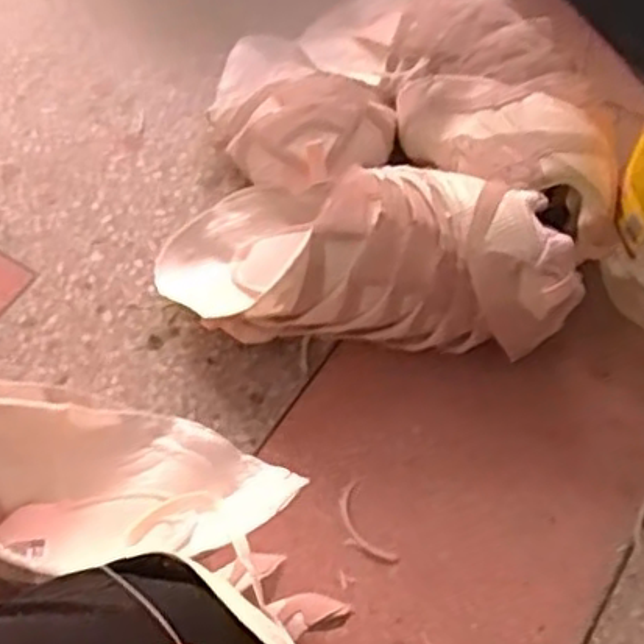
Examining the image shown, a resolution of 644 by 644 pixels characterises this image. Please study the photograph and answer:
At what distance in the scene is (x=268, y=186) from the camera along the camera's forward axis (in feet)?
2.828

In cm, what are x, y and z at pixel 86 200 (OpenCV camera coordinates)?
(-25.0, -12.9, 94.6)

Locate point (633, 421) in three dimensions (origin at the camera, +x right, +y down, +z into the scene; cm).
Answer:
(27.4, 8.8, 81.0)

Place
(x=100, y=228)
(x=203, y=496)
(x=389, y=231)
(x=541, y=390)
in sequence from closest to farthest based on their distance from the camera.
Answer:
(x=203, y=496) → (x=389, y=231) → (x=541, y=390) → (x=100, y=228)

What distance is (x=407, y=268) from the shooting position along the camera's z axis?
0.773m

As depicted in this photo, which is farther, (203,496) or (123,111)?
(123,111)

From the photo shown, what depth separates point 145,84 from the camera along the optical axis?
1.019 meters

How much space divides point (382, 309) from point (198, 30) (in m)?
0.464

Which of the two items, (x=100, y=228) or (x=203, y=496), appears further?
(x=100, y=228)

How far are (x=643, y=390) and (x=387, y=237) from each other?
0.278 meters

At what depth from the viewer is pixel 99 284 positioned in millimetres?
887

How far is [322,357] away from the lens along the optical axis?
33.22 inches

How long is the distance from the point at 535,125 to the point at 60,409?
48.2 cm

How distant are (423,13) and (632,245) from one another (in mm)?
318

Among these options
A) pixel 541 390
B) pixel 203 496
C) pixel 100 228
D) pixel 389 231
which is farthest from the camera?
pixel 100 228

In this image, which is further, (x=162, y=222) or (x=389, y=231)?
(x=162, y=222)

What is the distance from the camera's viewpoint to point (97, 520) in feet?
1.811

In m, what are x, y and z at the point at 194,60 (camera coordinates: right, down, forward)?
(-0.146, -0.297, 1.024)

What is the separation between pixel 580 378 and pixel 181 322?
373 millimetres

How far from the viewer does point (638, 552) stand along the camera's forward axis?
74.9cm

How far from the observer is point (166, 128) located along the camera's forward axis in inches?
39.20

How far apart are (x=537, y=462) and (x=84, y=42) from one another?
27.57 inches

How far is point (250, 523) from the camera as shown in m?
0.504
